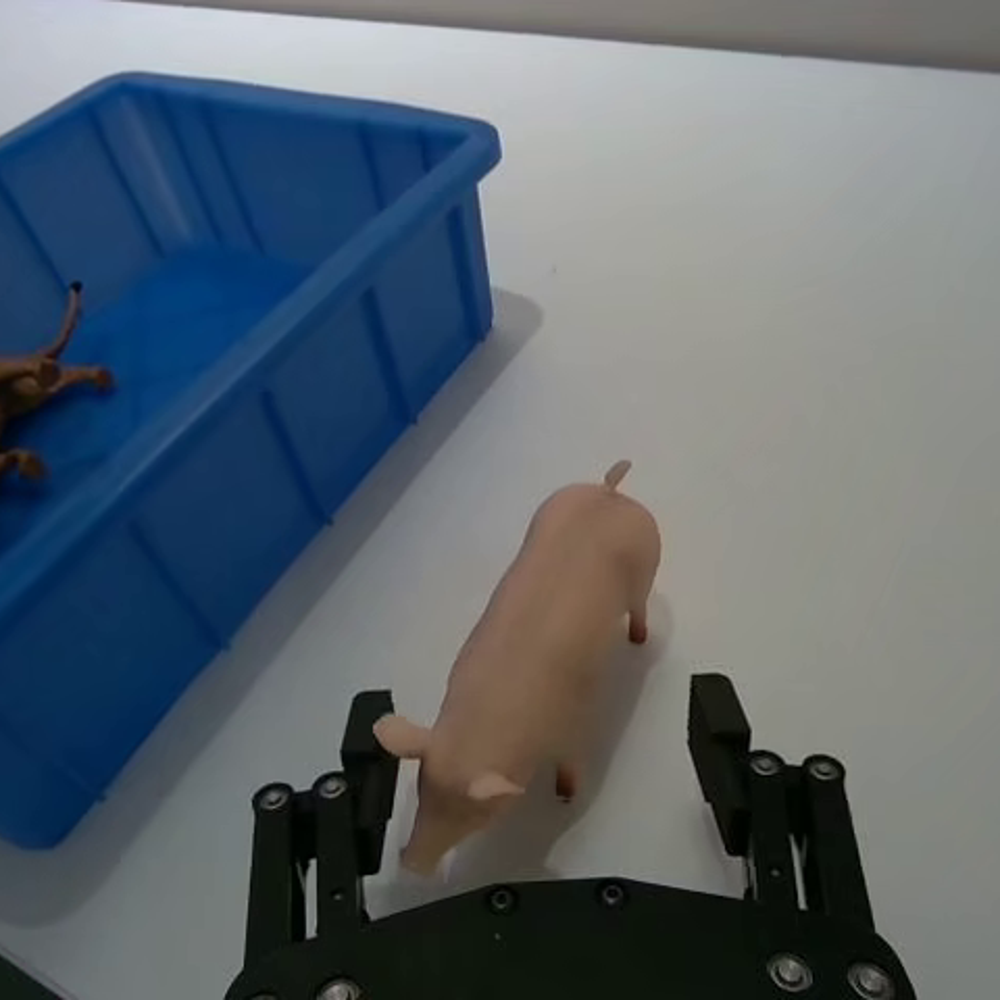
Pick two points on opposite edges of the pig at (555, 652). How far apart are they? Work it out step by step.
Actual size ≈ 8.9 cm
Opposite edges: (401, 859), (655, 519)
Apparent size = √((655 − 401)² + (859 − 519)²) = 424 px
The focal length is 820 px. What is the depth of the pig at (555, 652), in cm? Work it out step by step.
Depth = focal length × actual size / apparent size = 820 × 8.9 / 424 = 17.2 cm
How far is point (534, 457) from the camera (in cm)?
26.3
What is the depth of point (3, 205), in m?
0.289
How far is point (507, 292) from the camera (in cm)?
32.1
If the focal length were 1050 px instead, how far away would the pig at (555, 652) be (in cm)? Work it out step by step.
Depth = focal length × actual size / apparent size = 1050 × 8.9 / 424 = 22.0 cm
